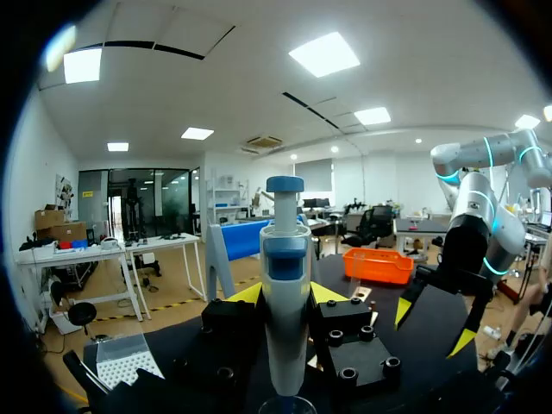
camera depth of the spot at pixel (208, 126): 3.1m
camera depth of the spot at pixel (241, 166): 5.5m
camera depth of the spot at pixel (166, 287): 2.0m
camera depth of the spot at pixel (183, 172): 5.4m
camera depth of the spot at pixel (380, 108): 2.3m
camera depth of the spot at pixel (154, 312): 1.4m
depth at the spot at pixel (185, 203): 5.5m
